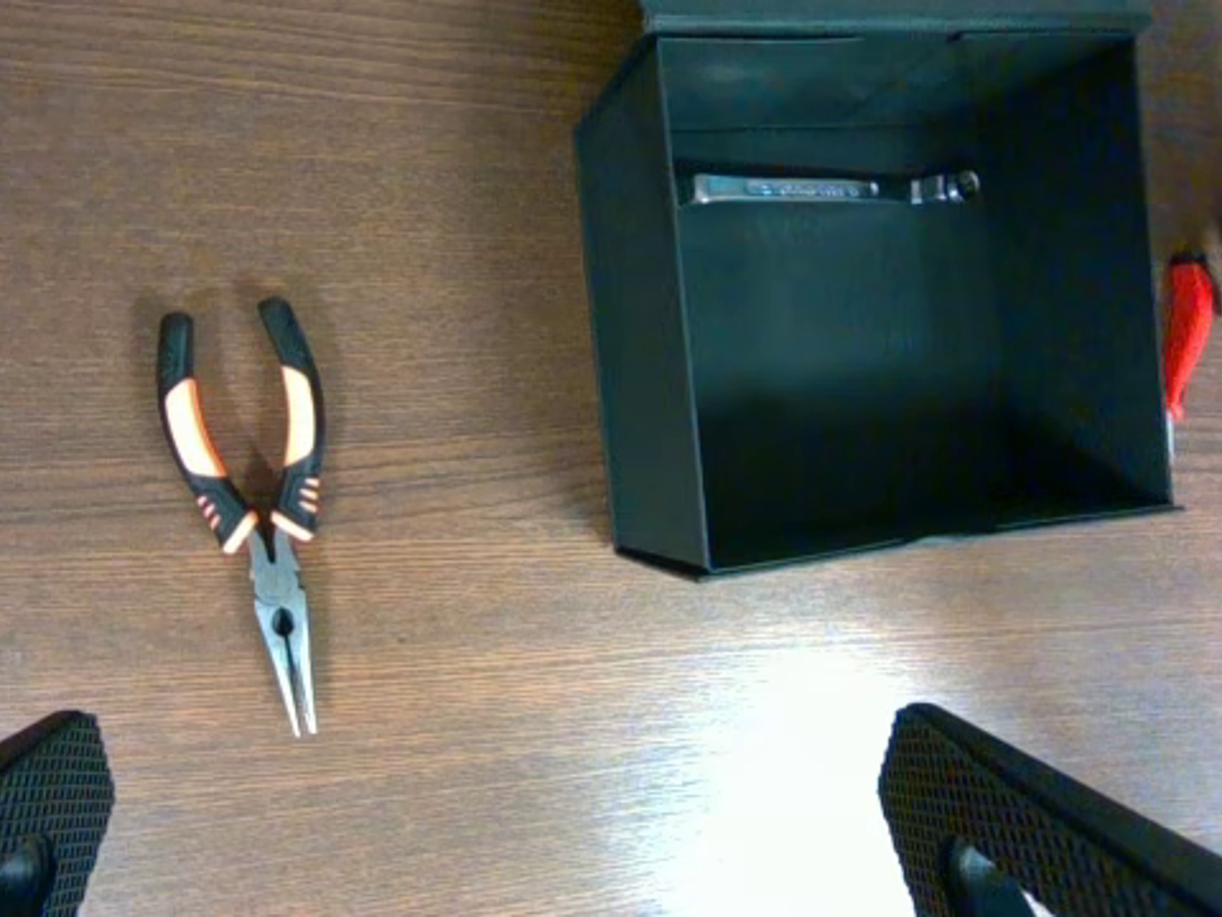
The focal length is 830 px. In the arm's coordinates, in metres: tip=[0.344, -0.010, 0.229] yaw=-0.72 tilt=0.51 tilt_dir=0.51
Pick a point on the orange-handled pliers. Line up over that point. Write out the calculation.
Orange-handled pliers: at (240, 531)
Going straight down, the gripper lands at: (388, 558)
Offset right in the image ≈ -0.055 m
Offset up in the image ≈ 0.013 m
Image right, in the arm's axes = (cos(yaw), sin(yaw)) = (cos(-0.72), sin(-0.72)) = (0.752, -0.659)
Image up, in the arm's axes = (-sin(yaw), cos(yaw)) = (0.659, 0.752)
Move = offset right × image right + offset up × image up = -0.055 × (0.752, -0.659) + 0.013 × (0.659, 0.752) = (-0.033, 0.046) m
Goal = tip + move = (0.344, -0.010) + (-0.033, 0.046) = (0.311, 0.036) m
Length of the move = √((-0.033)² + 0.046²) = 0.057 m
Lined up before the move (within 0.02 m)? 0.057 ≥ 0.02, so no
